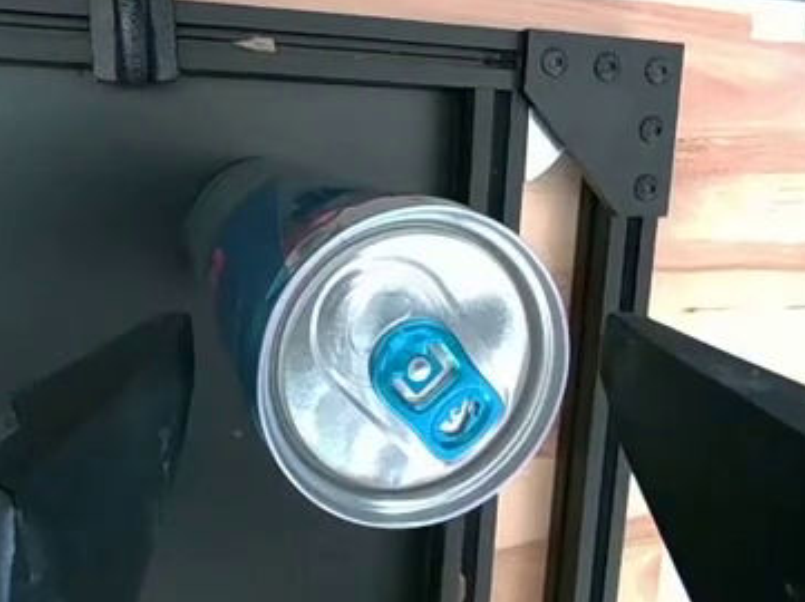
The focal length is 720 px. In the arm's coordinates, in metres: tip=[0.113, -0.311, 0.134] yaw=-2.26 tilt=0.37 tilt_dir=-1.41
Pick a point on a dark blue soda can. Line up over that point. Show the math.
Dark blue soda can: at (382, 346)
Going straight down, the gripper lands at: (397, 343)
Gap right in the picture ~ -0.003 m
Gap up in the picture ~ 0.000 m
Picture right, in the arm's axes = (cos(yaw), sin(yaw)) = (cos(-2.26), sin(-2.26)) = (-0.636, -0.772)
Picture up, in the arm's axes = (-sin(yaw), cos(yaw)) = (0.772, -0.636)
Move = gap right * picture right + gap up * picture up = -0.003 * (-0.636, -0.772) + 0.000 * (0.772, -0.636) = (0.002, 0.002) m
Goal = tip + move = (0.113, -0.311) + (0.002, 0.002) = (0.115, -0.309) m
Distance to move = sqrt(0.002**2 + 0.002**2) = 0.003 m
Lined up before moving (within 0.02 m)? 0.003 < 0.02, so yes
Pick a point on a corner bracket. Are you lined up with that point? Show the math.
Corner bracket: at (603, 128)
Going straight down, the gripper lands at: (397, 343)
Gap right in the picture ~ 0.110 m
Gap up in the picture ~ 0.038 m
Picture right, in the arm's axes = (cos(yaw), sin(yaw)) = (cos(-2.26), sin(-2.26)) = (-0.636, -0.772)
Picture up, in the arm's axes = (-sin(yaw), cos(yaw)) = (0.772, -0.636)
Move = gap right * picture right + gap up * picture up = 0.110 * (-0.636, -0.772) + 0.038 * (0.772, -0.636) = (-0.041, -0.109) m
Goal = tip + move = (0.113, -0.311) + (-0.041, -0.109) = (0.072, -0.420) m
Distance to move = sqrt((-0.041)**2 + (-0.109)**2) = 0.116 m
Lined up (within 0.02 m)? 0.116 >= 0.02, so no
